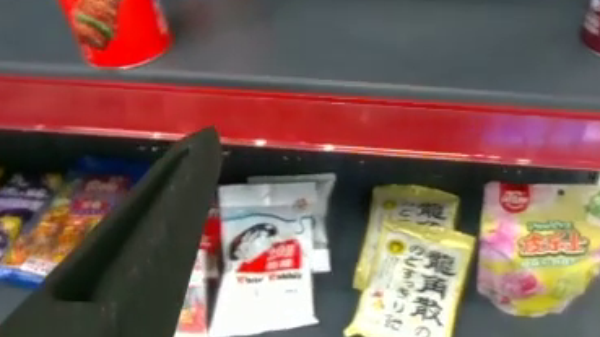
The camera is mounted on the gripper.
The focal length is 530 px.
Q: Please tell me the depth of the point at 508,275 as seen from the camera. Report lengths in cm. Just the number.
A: 66.6
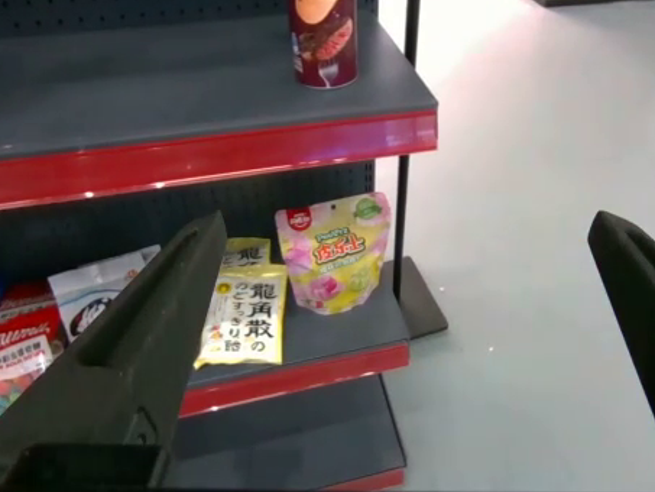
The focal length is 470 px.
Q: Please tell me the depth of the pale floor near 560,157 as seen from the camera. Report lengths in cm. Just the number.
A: 209.3
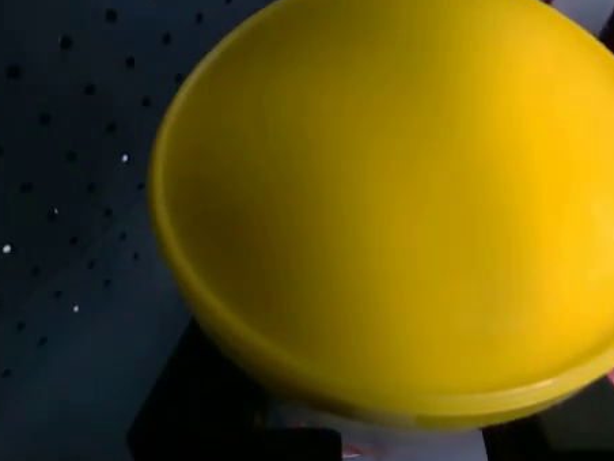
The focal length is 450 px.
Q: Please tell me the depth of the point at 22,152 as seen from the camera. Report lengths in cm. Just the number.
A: 23.3
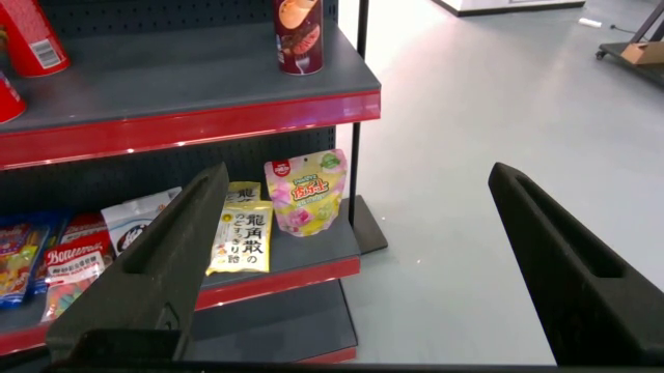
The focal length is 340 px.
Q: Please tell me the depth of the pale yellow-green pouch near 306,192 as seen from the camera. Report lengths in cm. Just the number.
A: 75.3
